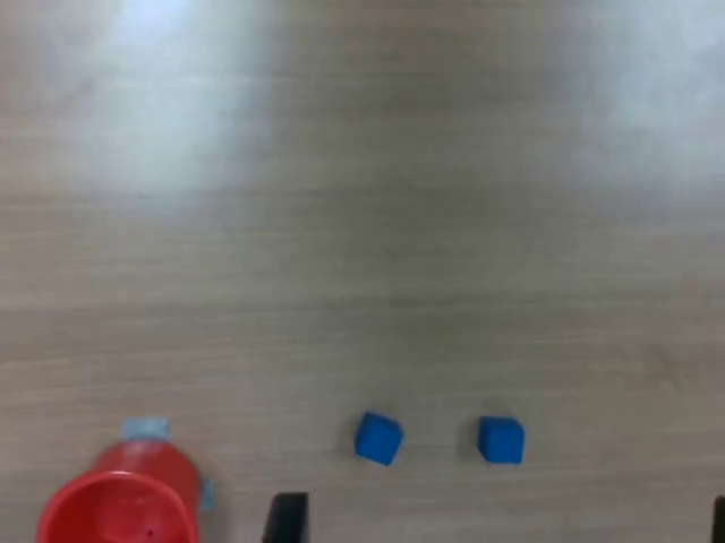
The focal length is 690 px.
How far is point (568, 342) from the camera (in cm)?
51.0
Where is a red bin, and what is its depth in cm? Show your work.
Position in the image: (117, 510)
Opposite edges: (60, 489), (199, 489)
Size in the image = 199 − 60 = 139 px
Physical size ≈ 9.0 cm
Depth = focal length × physical size / size in the image = 690 × 9.0 / 139 = 44.7 cm
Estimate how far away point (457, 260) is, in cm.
49.3
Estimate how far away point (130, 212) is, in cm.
46.7
